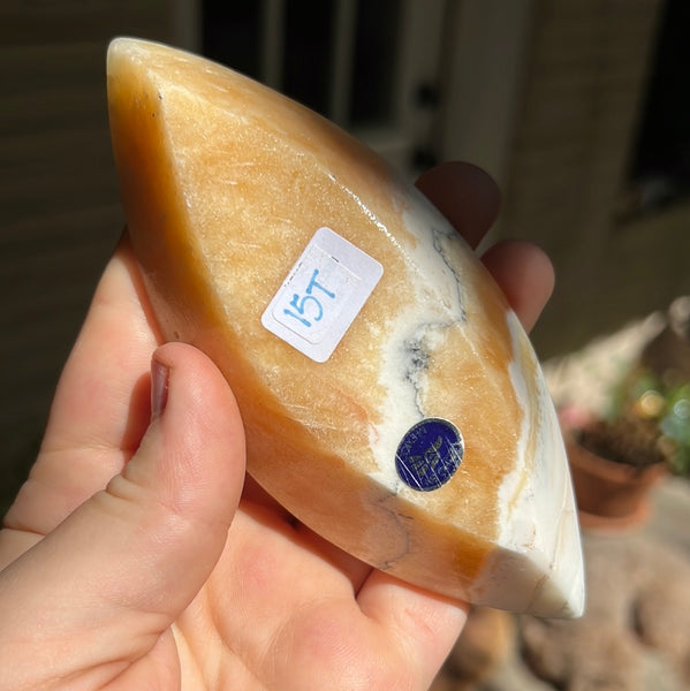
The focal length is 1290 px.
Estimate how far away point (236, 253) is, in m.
0.274
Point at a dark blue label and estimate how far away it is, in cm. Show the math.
Position in the image: (430, 454)
Edge pixels: (408, 485), (452, 423)
Apparent size = √((452 - 408)² + (485 - 423)²) = 76 px
Physical size ≈ 1.6 cm
Depth = focal length × physical size / apparent size = 1290 × 1.6 / 76 = 27.2 cm
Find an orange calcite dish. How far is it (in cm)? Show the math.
Position in the image: (347, 333)
Edge pixels: (116, 43), (563, 614)
Apparent size = √((563 - 116)² + (614 - 43)²) = 725 px
Physical size ≈ 15.7 cm
Depth = focal length × physical size / apparent size = 1290 × 15.7 / 725 = 27.9 cm
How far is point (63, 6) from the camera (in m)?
0.414
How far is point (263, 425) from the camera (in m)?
0.279
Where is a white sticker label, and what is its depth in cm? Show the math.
Position in the image: (321, 295)
Edge pixels: (290, 344), (353, 244)
Apparent size = √((353 - 290)² + (344 - 244)²) = 118 px
Physical size ≈ 2.5 cm
Depth = focal length × physical size / apparent size = 1290 × 2.5 / 118 = 27.3 cm
